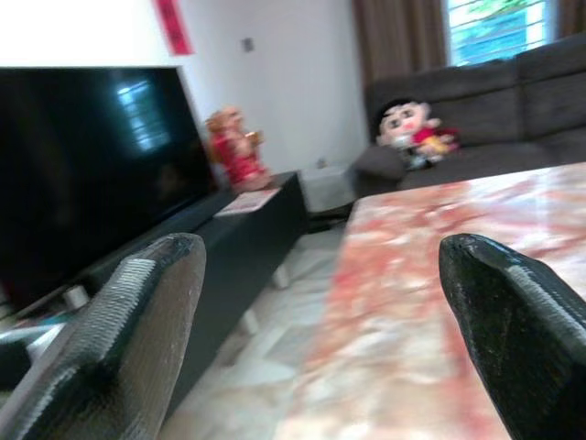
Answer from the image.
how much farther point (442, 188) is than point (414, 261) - 0.254 m
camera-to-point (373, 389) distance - 0.318 m
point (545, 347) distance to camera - 0.061 m
